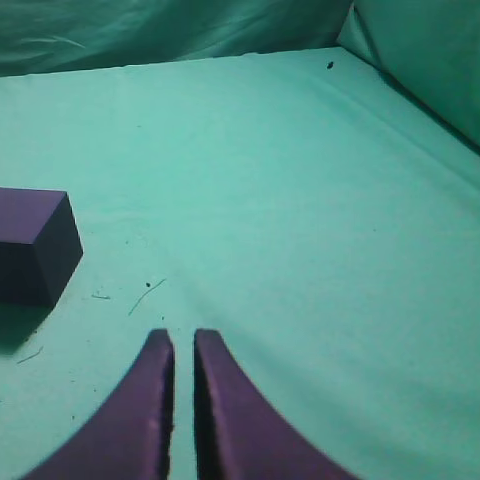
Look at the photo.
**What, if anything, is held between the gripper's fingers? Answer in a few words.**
Nothing, the gripper is empty.

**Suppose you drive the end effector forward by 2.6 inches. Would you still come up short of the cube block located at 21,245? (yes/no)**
yes

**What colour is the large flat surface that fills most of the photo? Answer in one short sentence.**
The surface is a teal green.

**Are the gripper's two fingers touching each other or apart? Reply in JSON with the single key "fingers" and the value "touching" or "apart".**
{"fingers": "apart"}

